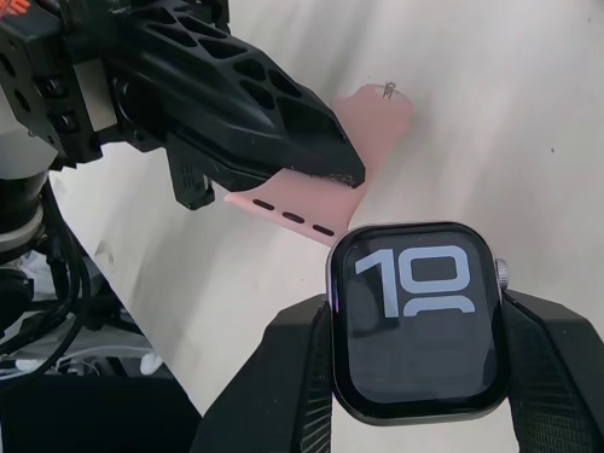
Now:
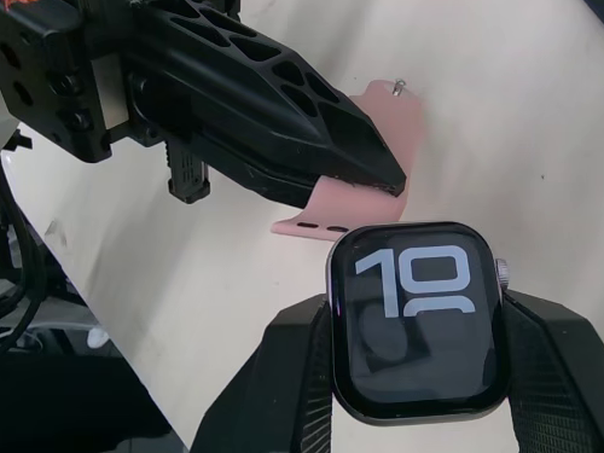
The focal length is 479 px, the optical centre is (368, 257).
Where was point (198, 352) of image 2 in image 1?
[229, 354]
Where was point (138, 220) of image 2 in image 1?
[174, 234]
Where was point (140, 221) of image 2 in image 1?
[176, 234]
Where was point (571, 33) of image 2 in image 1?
[571, 7]
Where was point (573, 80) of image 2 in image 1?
[574, 53]
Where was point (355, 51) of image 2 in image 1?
[365, 52]
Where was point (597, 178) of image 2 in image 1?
out of view
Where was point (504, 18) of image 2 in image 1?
[504, 2]
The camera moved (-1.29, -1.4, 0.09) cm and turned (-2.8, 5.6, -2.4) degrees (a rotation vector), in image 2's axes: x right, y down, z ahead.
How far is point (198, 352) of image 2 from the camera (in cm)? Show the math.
In image 1: (229, 354)
Lens distortion: small
Without the rotation = (229, 354) rotated by (2.8, -5.6, 2.4) degrees = (174, 326)
Disparity in y = 326 - 352 = -26 px
Pixels from centre = 326 - 257 = 69 px
Depth = (focal length * move down - pixels from centre * move ahead) / disparity = (479 * (-1.4) - 69 * 0.09) / (-26) = (-670.6 - 6.21) / (-26) = -676.81 / (-26) = 26.0 cm
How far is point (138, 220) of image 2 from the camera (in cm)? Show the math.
In image 1: (174, 234)
Lens distortion: small
Without the rotation = (174, 234) rotated by (2.8, -5.6, 2.4) degrees = (118, 199)
Disparity in y = 199 - 220 = -21 px
Pixels from centre = 199 - 257 = -58 px
Depth = (focal length * move down - pixels from centre * move ahead) / disparity = (479 * (-1.4) - (-58) * 0.09) / (-21) = (-670.6 - (-5.22)) / (-21) = -665.38 / (-21) = 31.7 cm
